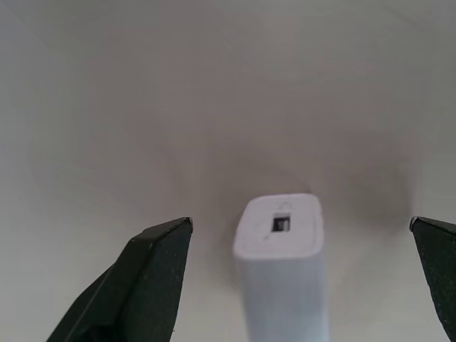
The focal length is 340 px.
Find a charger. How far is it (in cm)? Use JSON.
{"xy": [282, 287], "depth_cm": 8.4}
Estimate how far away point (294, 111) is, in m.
0.100
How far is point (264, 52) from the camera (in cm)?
9.3
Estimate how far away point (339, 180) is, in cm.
10.8
